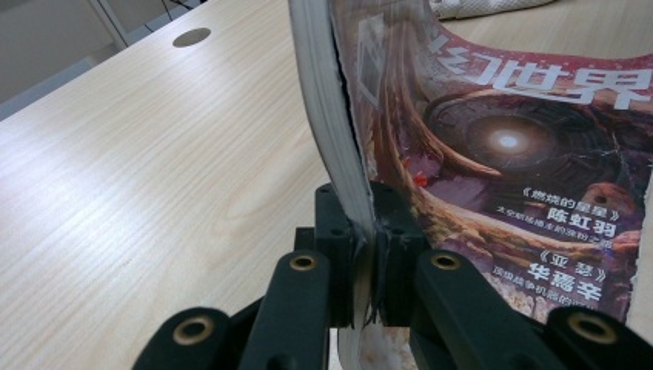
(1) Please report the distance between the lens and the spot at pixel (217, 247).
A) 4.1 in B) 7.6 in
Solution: B
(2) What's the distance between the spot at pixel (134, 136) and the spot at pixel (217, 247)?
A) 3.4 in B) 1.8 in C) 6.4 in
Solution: C
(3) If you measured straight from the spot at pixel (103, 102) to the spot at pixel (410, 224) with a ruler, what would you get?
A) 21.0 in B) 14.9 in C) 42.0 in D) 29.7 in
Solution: B
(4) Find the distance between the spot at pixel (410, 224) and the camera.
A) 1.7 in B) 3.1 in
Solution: B
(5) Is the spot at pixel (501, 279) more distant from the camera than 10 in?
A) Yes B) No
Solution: B
